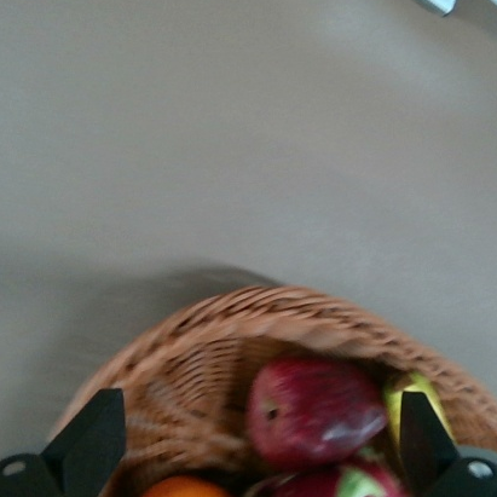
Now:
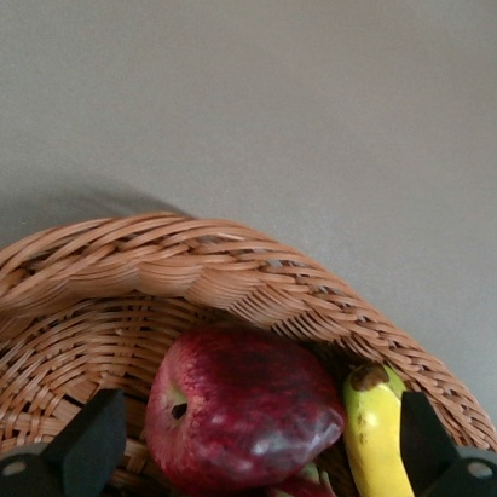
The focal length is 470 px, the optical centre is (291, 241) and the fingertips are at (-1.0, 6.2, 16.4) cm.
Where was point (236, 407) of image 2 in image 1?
[310, 410]
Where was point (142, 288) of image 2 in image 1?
[237, 334]
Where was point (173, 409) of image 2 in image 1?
[267, 414]
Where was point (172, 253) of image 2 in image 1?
[258, 313]
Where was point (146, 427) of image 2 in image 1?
[249, 427]
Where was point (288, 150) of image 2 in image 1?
[327, 217]
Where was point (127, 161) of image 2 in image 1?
[214, 244]
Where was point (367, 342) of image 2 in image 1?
[396, 358]
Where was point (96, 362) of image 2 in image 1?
[210, 385]
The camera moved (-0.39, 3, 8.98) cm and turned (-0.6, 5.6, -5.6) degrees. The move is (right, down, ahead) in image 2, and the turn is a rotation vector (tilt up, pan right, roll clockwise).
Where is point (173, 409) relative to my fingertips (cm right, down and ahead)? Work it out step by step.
Same point in image 1: (267, 414)
Lens distortion: small
Without the rotation = (267, 414) rotated by (0.6, -5.6, 5.6) degrees = (204, 405)
Parallax in x = 204 - 173 = 31 px
Pixels from centre = 204 - 291 = -87 px
Depth = (focal length * move right - pixels from centre * move ahead) / parallax = (470 * (-0.39) - (-87) * 8.98) / 31 = (-183.3 - (-781.26)) / 31 = 597.96 / 31 = 19.3 cm
Right of the camera = (x - centre x) * depth / focal length = (173 - 291) * 19.3 / 470 = -4.8 cm
Down from the camera = (y - centre y) * depth / focal length = (409 - 241) * 19.3 / 470 = 6.9 cm
Offset = (right, down, depth) - fingertips = (-4.8, 6.9, 19.3) - (-1.0, 6.2, 16.4) = (-3.8, 0.7, 2.9) cm
Is that point where the fingertips would close? no
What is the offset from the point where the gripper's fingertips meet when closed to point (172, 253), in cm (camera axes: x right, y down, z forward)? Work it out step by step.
Same point in image 1: (258, 313)
Lens distortion: small
Without the rotation = (258, 313) rotated by (0.6, -5.6, 5.6) degrees = (205, 303)
Parallax in y = 303 - 253 = 50 px
Pixels from centre = 303 - 241 = 62 px
Depth = (focal length * move down - pixels from centre * move ahead) / parallax = (470 * 3 - 62 * 8.98) / 50 = (1410 - 556.76) / 50 = 853.24 / 50 = 17.1 cm
Right of the camera = (x - centre x) * depth / focal length = (172 - 291) * 17.1 / 470 = -4.3 cm
Down from the camera = (y - centre y) * depth / focal length = (253 - 241) * 17.1 / 470 = 0.4 cm
Offset = (right, down, depth) - fingertips = (-4.3, 0.4, 17.1) - (-1.0, 6.2, 16.4) = (-3.3, -5.8, 0.7) cm
Is that point where the fingertips would close? no
